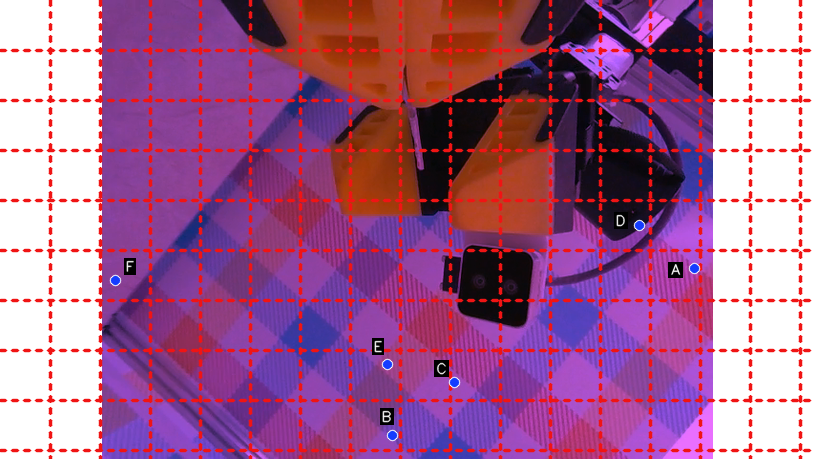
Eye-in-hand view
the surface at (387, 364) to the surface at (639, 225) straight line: 579 mm
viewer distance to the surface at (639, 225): 230 mm
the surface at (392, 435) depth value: 704 mm
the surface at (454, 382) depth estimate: 702 mm
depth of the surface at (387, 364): 711 mm
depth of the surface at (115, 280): 613 mm
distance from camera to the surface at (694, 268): 688 mm
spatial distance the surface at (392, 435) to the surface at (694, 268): 643 mm
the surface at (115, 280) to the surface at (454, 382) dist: 610 mm
